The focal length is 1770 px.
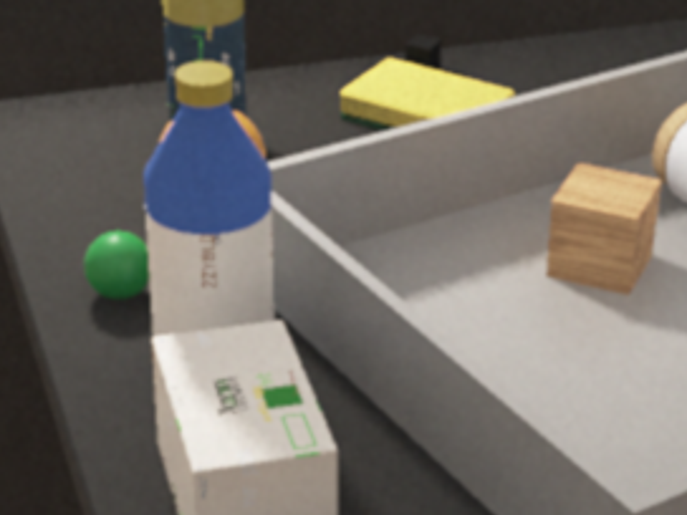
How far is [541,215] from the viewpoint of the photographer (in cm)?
122.8

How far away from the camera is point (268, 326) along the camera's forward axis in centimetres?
97.4

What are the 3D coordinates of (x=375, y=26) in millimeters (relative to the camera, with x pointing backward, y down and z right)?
(-1578, -205, 28)

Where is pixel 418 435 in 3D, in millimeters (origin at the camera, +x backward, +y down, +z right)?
(-1002, 101, 42)

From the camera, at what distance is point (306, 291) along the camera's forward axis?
1.078 metres

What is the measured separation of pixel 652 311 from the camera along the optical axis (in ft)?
3.677

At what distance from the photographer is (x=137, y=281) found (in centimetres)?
111.7

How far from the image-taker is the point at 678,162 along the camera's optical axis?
3.961ft

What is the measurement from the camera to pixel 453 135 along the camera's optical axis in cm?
119.8

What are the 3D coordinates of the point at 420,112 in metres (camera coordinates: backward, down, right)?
(-1.319, -0.108, 0.057)

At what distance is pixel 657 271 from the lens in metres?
1.164

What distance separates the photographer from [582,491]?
86.7 cm
